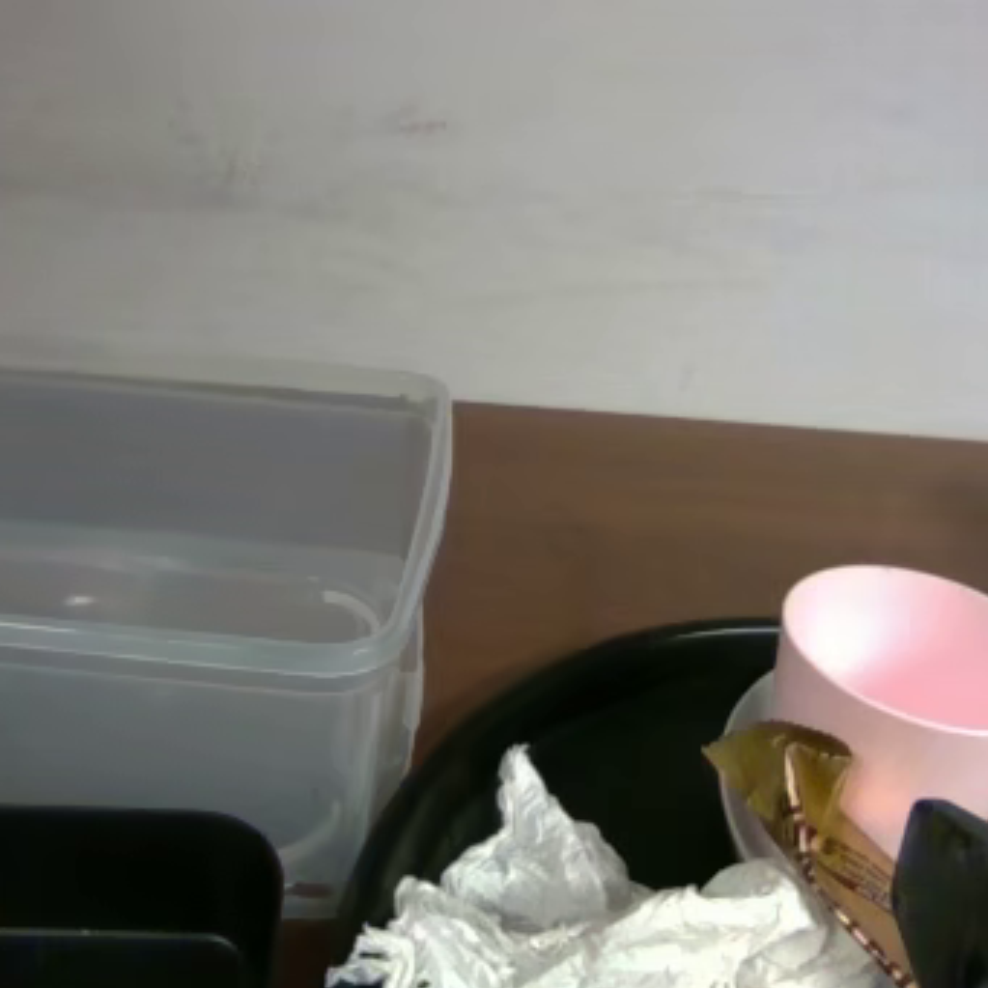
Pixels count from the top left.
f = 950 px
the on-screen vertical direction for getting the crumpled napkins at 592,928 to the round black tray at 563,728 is up
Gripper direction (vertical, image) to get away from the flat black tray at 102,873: up.
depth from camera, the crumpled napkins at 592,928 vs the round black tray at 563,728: closer
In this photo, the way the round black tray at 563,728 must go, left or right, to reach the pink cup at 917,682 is right.
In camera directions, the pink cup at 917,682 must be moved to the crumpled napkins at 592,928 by 4.8 in to the left, 1.9 in down and 3.1 in back.
